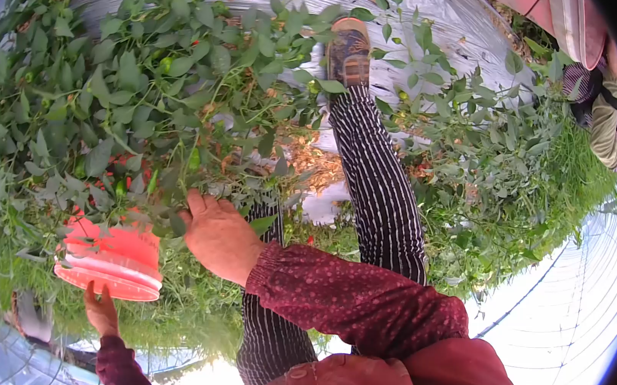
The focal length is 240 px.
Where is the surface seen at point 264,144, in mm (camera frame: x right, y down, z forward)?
(-94, -103, 494)

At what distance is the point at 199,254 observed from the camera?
24.9 centimetres

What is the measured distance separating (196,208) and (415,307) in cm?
27.3

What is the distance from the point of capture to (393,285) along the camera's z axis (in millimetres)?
214

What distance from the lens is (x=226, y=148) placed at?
39.2cm

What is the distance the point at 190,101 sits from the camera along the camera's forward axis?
22.2 cm

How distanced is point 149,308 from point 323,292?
148.3cm

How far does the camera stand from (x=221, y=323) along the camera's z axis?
144.1cm

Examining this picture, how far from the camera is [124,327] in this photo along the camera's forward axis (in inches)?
53.54

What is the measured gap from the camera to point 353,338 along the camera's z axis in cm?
20.2

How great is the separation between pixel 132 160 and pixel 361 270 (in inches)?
12.00

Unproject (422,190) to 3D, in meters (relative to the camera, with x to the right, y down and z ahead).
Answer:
(0.338, -0.008, 0.639)

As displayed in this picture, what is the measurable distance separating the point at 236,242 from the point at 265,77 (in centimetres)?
21.3

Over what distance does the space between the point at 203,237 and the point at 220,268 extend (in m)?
0.04

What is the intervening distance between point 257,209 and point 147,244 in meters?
0.30

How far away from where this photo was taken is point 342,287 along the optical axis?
0.21 meters

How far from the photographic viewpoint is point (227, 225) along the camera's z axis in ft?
0.87

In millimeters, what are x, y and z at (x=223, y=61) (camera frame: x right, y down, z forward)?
(-100, -160, 240)

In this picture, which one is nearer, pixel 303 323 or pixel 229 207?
pixel 303 323
